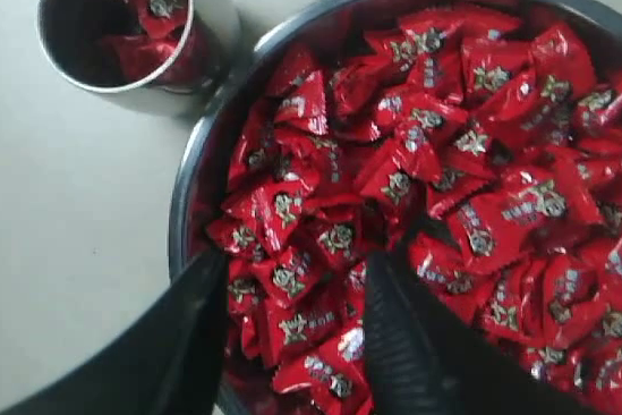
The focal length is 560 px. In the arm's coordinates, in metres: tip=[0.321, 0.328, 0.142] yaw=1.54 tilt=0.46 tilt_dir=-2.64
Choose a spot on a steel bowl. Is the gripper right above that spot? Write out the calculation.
Steel bowl: pixel (371, 3)
Where the gripper would land: (366, 223)
Error right in the picture ≈ 0.002 m
Error up in the picture ≈ 0.097 m
Picture right, in the arm's axes = (cos(yaw), sin(yaw)) = (cos(1.54), sin(1.54)) = (0.031, 1.000)
Picture up, in the arm's axes = (-sin(yaw), cos(yaw)) = (-1.000, 0.031)
Move = error right × picture right + error up × picture up = 0.002 × (0.031, 1.000) + 0.097 × (-1.000, 0.031) = (-0.097, 0.005) m
Target = tip + move = (0.321, 0.328) + (-0.097, 0.005) = (0.224, 0.333) m
Distance to move = √((-0.097)² + 0.005²) = 0.097 m
Lined up (within 0.02 m)? 0.097 ≥ 0.02, so no
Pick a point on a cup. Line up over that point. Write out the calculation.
Cup: pixel (78, 11)
Where the gripper would land: (366, 223)
Error right in the picture ≈ -0.122 m
Error up in the picture ≈ 0.091 m
Picture right, in the arm's axes = (cos(yaw), sin(yaw)) = (cos(1.54), sin(1.54)) = (0.031, 1.000)
Picture up, in the arm's axes = (-sin(yaw), cos(yaw)) = (-1.000, 0.031)
Move = error right × picture right + error up × picture up = -0.122 × (0.031, 1.000) + 0.091 × (-1.000, 0.031) = (-0.095, -0.119) m
Target = tip + move = (0.321, 0.328) + (-0.095, -0.119) = (0.226, 0.209) m
Distance to move = √((-0.095)² + (-0.119)²) = 0.152 m
Lined up before the move (within 0.02 m)? 0.152 ≥ 0.02, so no
